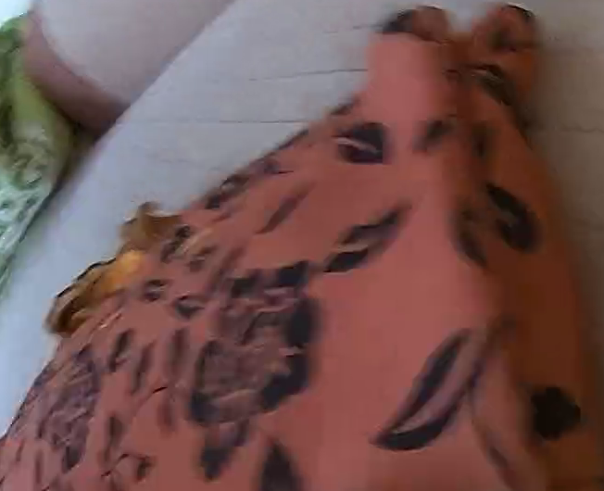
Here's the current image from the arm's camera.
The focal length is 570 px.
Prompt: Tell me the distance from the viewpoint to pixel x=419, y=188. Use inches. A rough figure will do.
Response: 6

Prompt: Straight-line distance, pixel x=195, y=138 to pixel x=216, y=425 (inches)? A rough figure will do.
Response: 11

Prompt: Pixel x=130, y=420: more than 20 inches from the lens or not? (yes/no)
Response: no

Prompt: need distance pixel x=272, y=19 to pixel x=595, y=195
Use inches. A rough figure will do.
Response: 13

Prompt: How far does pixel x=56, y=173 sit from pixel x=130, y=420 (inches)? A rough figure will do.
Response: 21

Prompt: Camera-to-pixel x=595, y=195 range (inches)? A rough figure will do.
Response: 6

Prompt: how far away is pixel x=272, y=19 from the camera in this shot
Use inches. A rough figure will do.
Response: 17

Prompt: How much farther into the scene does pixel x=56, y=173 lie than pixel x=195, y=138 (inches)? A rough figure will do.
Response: 10

